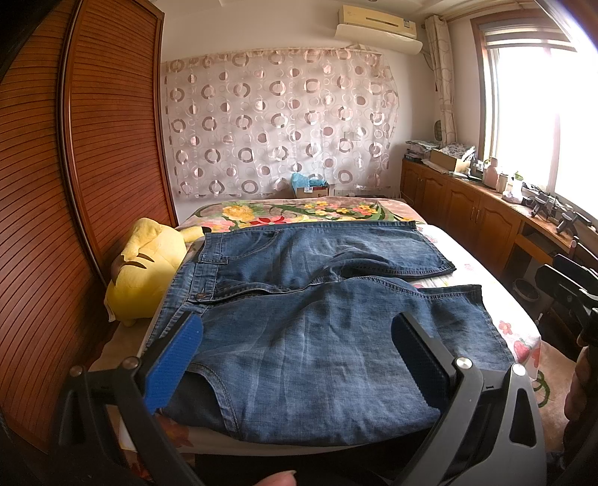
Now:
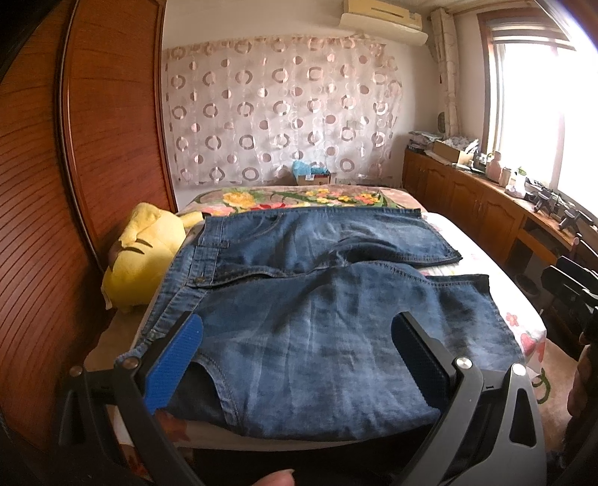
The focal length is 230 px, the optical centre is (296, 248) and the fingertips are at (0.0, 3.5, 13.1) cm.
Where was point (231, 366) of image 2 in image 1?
[231, 377]
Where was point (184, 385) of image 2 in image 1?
[185, 392]
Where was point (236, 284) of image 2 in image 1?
[235, 300]
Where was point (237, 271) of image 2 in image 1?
[236, 287]
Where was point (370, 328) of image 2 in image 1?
[363, 341]
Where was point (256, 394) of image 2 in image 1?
[254, 402]
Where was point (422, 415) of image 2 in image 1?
[412, 422]
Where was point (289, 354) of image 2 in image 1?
[284, 366]
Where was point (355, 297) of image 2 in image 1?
[348, 311]
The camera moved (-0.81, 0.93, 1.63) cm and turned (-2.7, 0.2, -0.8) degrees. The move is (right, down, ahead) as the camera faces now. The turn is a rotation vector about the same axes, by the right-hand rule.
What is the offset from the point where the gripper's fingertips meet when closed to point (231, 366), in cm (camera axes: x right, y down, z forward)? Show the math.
Match in image 1: (231, 377)
Lens distortion: too large to triangulate
Depth by eye ≈ 18.8 cm
Right of the camera ≈ -6.0 cm
Down from the camera ≈ 11.0 cm
From the fingertips = (right, down, depth) - fingertips = (-6.0, 11.0, 18.8) - (0.0, 3.5, 13.1) = (-6.0, 7.5, 5.7) cm
Is that point where the fingertips would close? no
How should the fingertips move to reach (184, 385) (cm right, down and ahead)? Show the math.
Match in image 1: (185, 392)
Lens distortion: too large to triangulate
Depth by eye ≈ 17.6 cm
Right of the camera ≈ -11.0 cm
Down from the camera ≈ 13.5 cm
From the fingertips = (right, down, depth) - fingertips = (-11.0, 13.5, 17.6) - (0.0, 3.5, 13.1) = (-11.0, 10.0, 4.5) cm
Is that point where the fingertips would close? no
